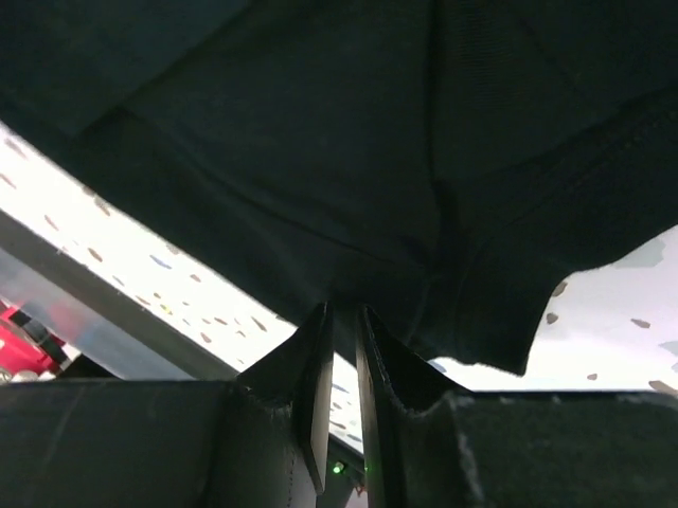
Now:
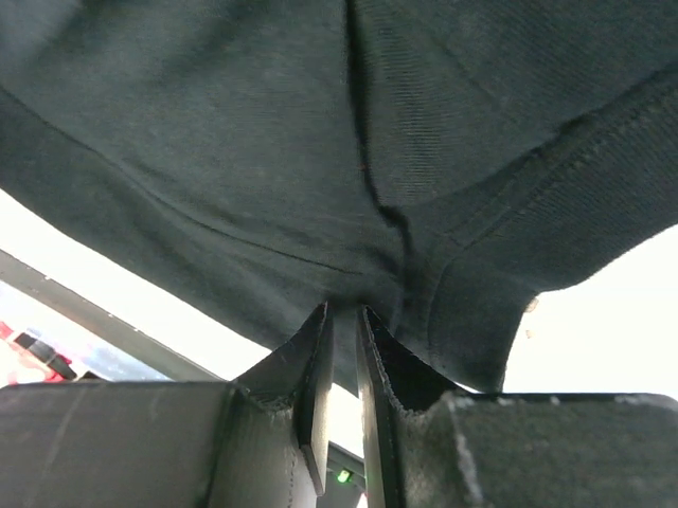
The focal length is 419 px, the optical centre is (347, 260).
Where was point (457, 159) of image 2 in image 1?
[521, 132]
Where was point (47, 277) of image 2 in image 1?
[58, 251]
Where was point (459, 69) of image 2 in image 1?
[539, 44]
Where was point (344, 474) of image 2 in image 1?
[339, 466]
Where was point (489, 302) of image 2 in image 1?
[525, 279]
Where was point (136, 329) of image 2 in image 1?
[143, 308]
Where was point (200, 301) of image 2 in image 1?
[233, 271]
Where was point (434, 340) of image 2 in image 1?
[464, 317]
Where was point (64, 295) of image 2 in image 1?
[72, 271]
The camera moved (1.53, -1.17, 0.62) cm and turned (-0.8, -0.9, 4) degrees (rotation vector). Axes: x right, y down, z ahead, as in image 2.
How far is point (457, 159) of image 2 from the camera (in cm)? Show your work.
In image 1: (521, 132)
Lens distortion: small
Corrected for the turn = (521, 132) rotated by (0.8, 0.9, -4) degrees = (520, 113)
Disparity in x = 520 − 457 = 63 px
Pixels from centre = 520 − 347 = 173 px
Depth = (focal length × move right − pixels from centre × move ahead) / disparity = (419 × 1.53 − 173 × 0.62) / 63 = (641.07 − 107.26) / 63 = 533.81 / 63 = 8.5 cm
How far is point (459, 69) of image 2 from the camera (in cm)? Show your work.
In image 1: (539, 44)
Lens distortion: small
Corrected for the turn = (539, 44) rotated by (0.8, 0.9, -4) degrees = (532, 22)
Disparity in x = 532 − 459 = 73 px
Pixels from centre = 532 − 347 = 185 px
Depth = (focal length × move right − pixels from centre × move ahead) / disparity = (419 × 1.53 − 185 × 0.62) / 73 = (641.07 − 114.7) / 73 = 526.37 / 73 = 7.2 cm
